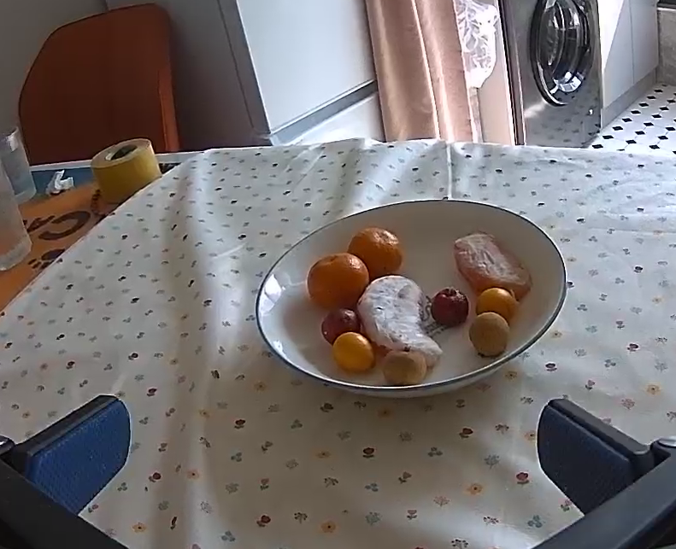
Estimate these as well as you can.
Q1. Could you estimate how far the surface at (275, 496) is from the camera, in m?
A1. 0.344

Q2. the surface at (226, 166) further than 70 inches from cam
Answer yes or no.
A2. no

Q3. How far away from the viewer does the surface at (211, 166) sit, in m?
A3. 0.763

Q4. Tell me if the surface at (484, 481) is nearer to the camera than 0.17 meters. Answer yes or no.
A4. no

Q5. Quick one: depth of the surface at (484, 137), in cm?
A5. 178.5

